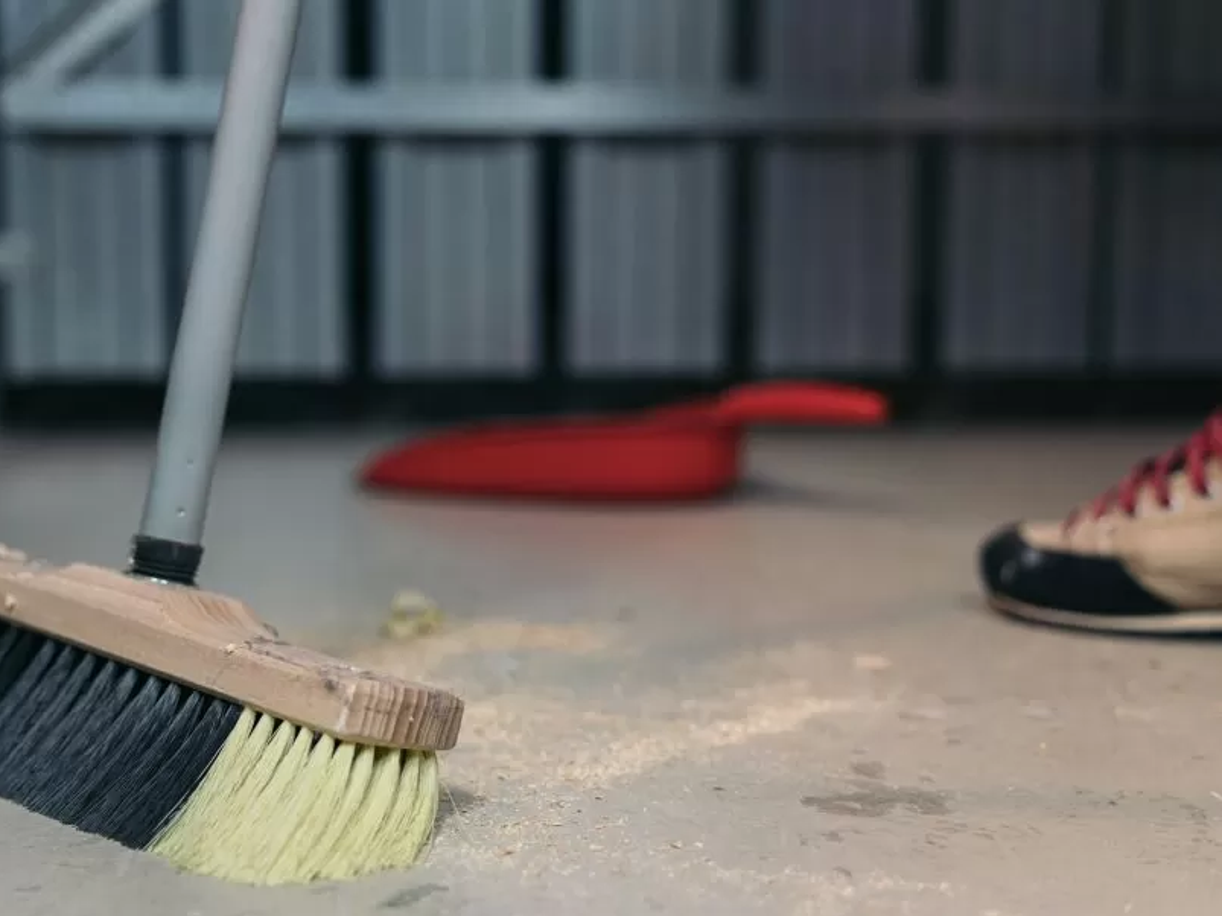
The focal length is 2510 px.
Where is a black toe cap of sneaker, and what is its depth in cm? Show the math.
Location: (1062, 580)
Opposite edges: (980, 557), (1175, 610)
Size in the image = sqrt((1175 - 980)^2 + (610 - 557)^2) = 202 px
Actual size ≈ 10.5 cm
Distance = focal length * actual size / size in the image = 2510 * 10.5 / 202 = 130.5 cm
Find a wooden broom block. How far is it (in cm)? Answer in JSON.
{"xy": [178, 638], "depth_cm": 94.3}
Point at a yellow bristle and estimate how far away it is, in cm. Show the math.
Location: (302, 807)
Opposite edges: (159, 834), (435, 798)
Size in the image = sqrt((435 - 159)^2 + (834 - 798)^2) = 278 px
Actual size ≈ 9.9 cm
Distance = focal length * actual size / size in the image = 2510 * 9.9 / 278 = 89.4 cm
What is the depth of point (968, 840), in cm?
92.3
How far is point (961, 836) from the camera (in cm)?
92.8
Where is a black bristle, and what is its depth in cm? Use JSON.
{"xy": [54, 729], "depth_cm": 97.6}
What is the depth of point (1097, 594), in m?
1.292
